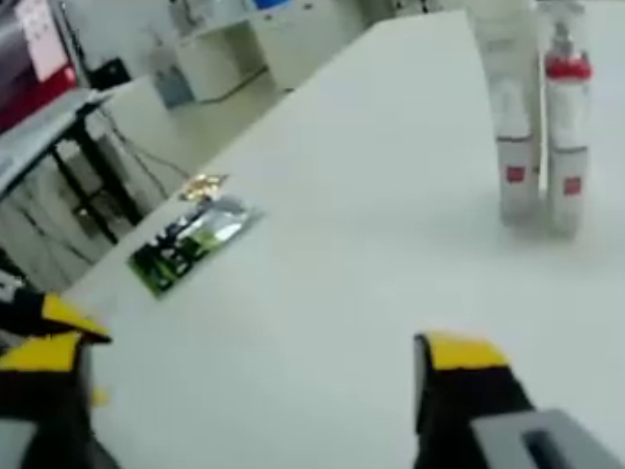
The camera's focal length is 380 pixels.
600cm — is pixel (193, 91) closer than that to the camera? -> Yep.
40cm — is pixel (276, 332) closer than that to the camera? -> Yep.
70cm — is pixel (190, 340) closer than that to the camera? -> Yep.
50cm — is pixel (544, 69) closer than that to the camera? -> Yep.
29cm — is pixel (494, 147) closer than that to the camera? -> Nope.
